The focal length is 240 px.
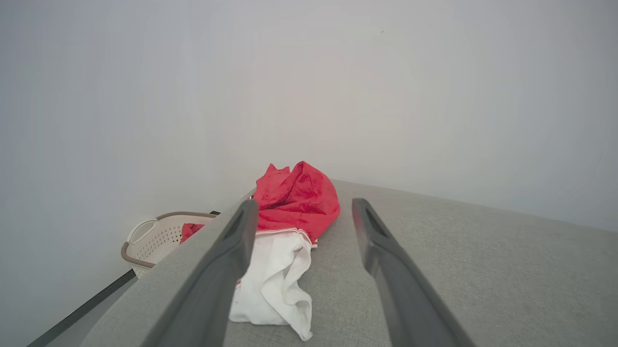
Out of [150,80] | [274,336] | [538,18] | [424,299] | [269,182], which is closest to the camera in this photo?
[424,299]

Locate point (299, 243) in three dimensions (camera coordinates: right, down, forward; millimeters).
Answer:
(-10, 87, 267)

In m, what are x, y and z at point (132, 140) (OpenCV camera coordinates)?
(-0.465, -0.069, 0.617)

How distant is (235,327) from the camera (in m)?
0.235

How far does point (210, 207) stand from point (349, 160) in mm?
637

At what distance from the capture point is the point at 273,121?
2.440 ft

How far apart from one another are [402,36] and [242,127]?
0.534 m

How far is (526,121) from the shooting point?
1.821ft

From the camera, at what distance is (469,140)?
60.8cm

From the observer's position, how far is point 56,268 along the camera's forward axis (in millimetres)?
460

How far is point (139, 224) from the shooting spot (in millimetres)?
667

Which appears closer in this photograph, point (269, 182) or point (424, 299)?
point (424, 299)

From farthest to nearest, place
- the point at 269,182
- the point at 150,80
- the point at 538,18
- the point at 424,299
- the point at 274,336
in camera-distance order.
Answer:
the point at 150,80 → the point at 538,18 → the point at 269,182 → the point at 274,336 → the point at 424,299

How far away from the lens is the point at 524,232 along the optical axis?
0.325 m

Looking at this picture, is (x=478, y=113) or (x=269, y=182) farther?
(x=478, y=113)

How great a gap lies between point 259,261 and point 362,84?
0.525m

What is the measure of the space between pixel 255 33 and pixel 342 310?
0.684 m

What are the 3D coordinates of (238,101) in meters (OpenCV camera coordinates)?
(-0.221, -0.206, 0.752)

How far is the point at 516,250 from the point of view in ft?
0.966

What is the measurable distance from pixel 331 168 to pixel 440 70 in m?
0.390

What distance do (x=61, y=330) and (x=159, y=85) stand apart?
25.01 inches

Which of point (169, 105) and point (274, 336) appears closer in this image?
point (274, 336)

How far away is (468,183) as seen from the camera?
2.143 feet
